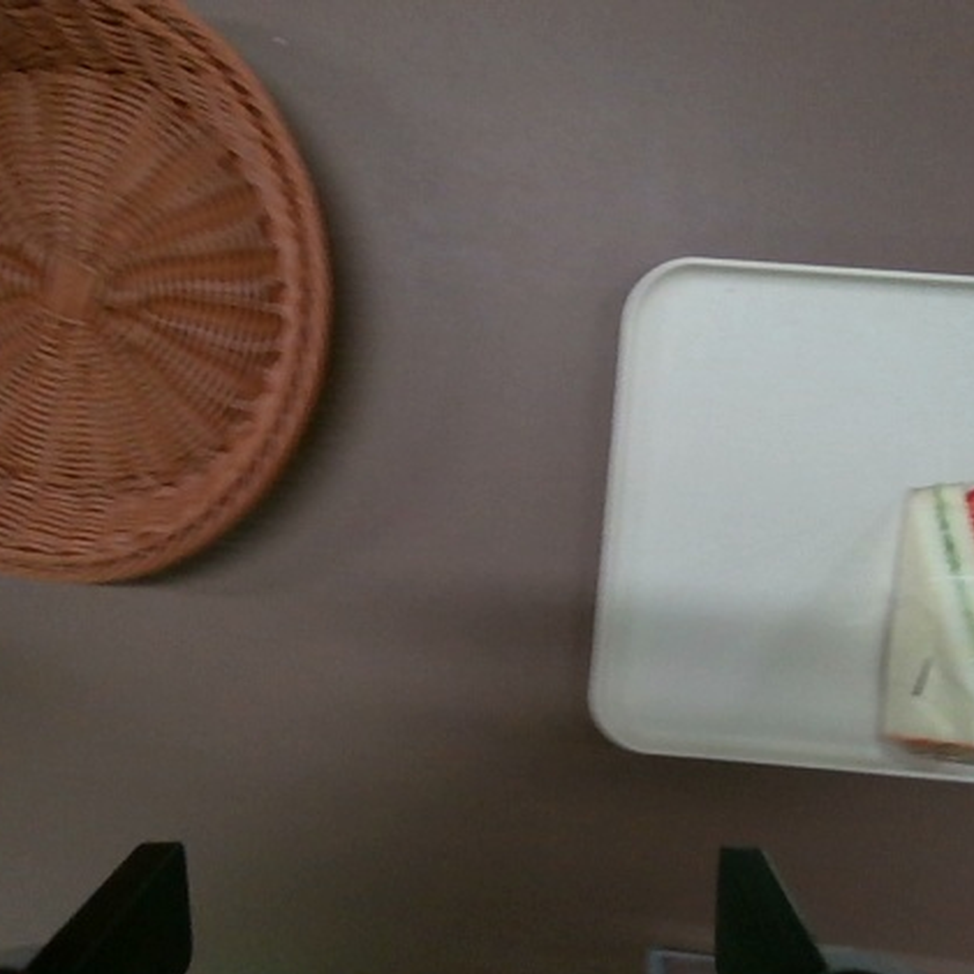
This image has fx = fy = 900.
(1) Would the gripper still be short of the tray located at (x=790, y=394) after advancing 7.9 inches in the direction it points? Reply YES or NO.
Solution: YES
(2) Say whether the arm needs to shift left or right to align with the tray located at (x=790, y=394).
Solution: right
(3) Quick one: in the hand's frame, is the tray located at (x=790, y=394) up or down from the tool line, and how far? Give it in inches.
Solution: up: 3.6
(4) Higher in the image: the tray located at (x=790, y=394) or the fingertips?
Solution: the tray located at (x=790, y=394)
